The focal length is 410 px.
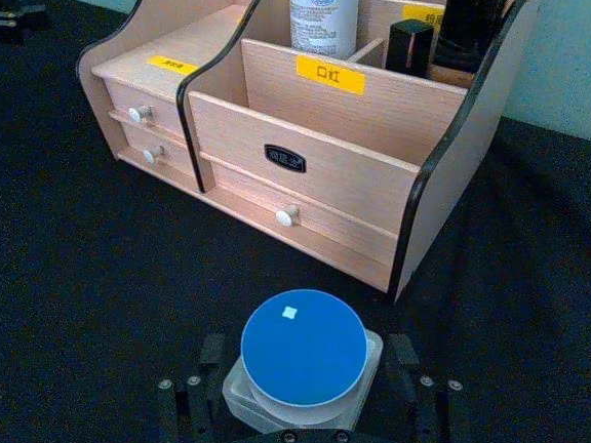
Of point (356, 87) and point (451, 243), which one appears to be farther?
point (451, 243)

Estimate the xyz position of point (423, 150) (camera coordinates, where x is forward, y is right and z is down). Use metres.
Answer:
(0.250, 0.079, -0.044)

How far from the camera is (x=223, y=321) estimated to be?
24.5 centimetres

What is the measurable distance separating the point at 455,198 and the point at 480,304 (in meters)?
0.076

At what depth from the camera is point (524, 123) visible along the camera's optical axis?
0.374 metres

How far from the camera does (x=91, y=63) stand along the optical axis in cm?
30.9

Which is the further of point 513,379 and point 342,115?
point 342,115

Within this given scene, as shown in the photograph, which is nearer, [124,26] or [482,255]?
[482,255]

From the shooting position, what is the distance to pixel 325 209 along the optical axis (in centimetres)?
24.8

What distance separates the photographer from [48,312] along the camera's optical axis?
0.255 meters

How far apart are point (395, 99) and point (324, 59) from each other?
5.2 centimetres

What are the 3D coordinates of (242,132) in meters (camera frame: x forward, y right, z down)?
(0.252, -0.033, -0.056)

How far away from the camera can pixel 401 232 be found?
0.664 feet

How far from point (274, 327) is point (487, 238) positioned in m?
0.177

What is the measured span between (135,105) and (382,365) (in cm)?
25.9

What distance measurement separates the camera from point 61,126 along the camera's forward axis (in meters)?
0.413

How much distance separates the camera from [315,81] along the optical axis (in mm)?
265

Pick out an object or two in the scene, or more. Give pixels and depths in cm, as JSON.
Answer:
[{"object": "yellow label", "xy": [330, 74], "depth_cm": 25.5}, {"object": "small dark plaque", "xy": [285, 158], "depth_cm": 24.1}]
